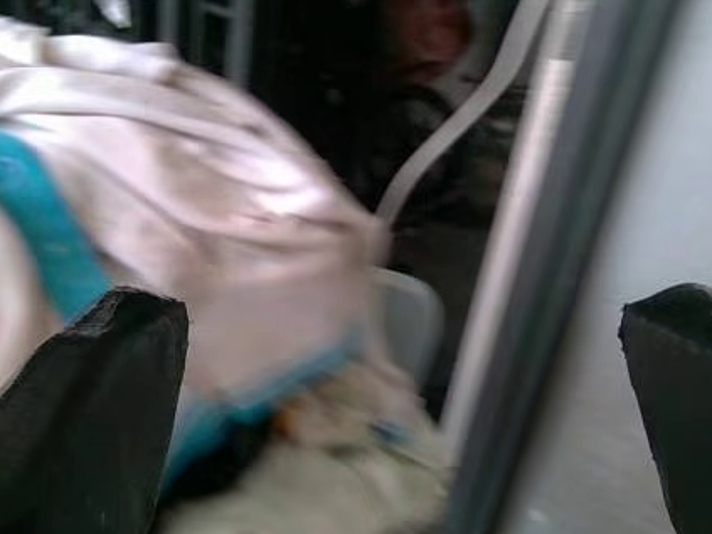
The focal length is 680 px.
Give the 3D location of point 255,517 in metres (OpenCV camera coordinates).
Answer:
(-0.047, 0.117, 0.319)

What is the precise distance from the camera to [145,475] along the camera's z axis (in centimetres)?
8.9

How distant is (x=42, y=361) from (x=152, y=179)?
239mm

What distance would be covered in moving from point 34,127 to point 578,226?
0.616m

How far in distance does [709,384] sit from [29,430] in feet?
0.243

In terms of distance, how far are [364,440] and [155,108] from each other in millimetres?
206

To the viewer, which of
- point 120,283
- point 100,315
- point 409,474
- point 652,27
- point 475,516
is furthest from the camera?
point 475,516

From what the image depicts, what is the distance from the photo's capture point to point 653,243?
2.522 feet

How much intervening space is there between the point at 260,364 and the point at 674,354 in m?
0.248

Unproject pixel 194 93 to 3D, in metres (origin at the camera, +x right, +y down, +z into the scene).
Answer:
(-0.084, -0.090, 0.355)

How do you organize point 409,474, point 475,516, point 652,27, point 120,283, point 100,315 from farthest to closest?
point 475,516, point 652,27, point 409,474, point 120,283, point 100,315

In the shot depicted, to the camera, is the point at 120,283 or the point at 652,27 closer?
the point at 120,283

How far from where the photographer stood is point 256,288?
311 millimetres

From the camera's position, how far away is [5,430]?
6.5cm

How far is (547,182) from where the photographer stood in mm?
818

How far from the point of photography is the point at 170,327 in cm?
9.7

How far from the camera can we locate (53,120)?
0.312 meters

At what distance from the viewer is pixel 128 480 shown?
0.082 m

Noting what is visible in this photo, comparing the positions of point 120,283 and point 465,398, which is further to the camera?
point 465,398

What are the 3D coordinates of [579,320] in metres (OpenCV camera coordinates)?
(0.271, 0.065, 0.832)

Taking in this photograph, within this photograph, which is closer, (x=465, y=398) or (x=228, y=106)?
(x=228, y=106)

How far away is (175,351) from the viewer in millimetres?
100
